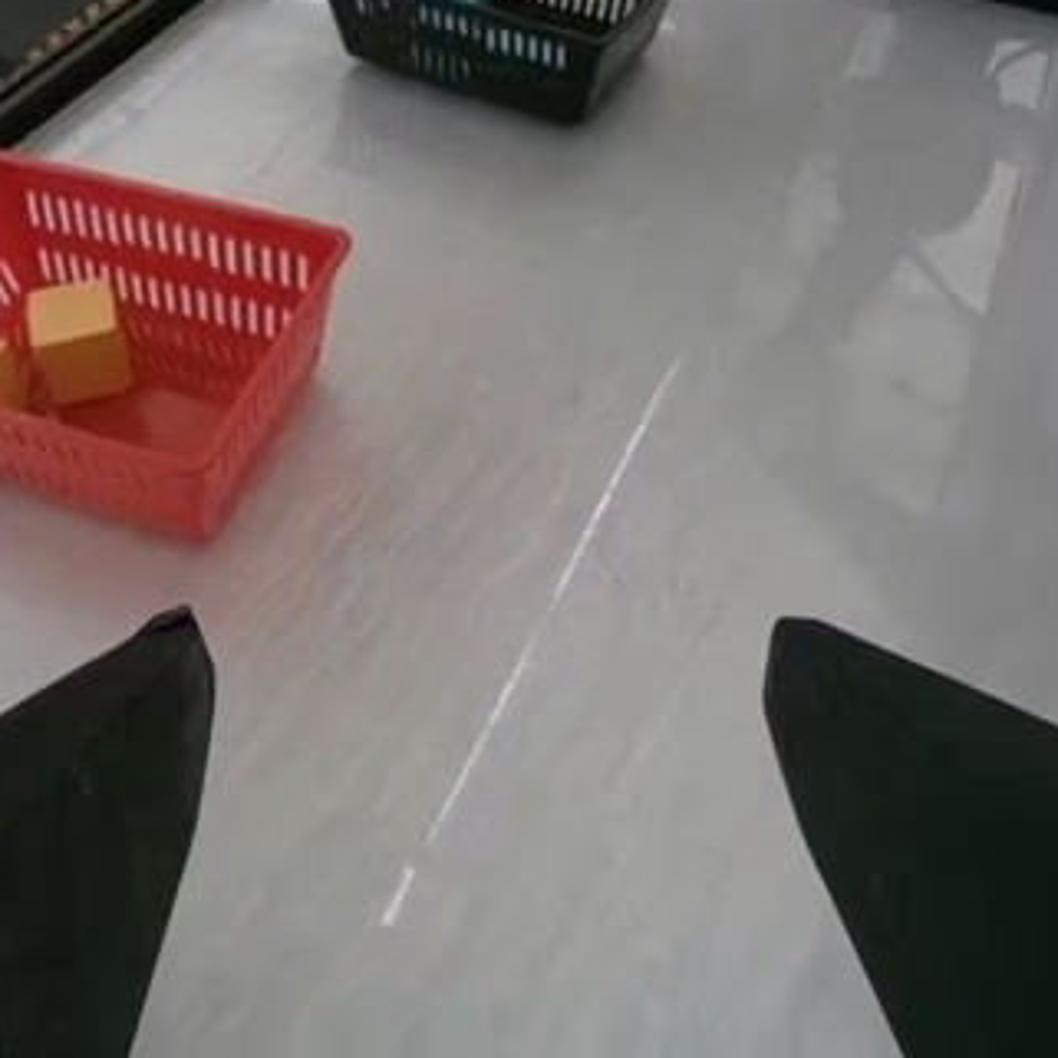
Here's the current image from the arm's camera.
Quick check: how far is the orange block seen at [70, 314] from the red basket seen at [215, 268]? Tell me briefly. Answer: Best guess: 5.3 centimeters.
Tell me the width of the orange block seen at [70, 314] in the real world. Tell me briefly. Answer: It's about 3.1 centimeters across.
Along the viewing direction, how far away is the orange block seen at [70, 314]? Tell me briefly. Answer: Roughly 37.3 centimeters from the viewpoint.
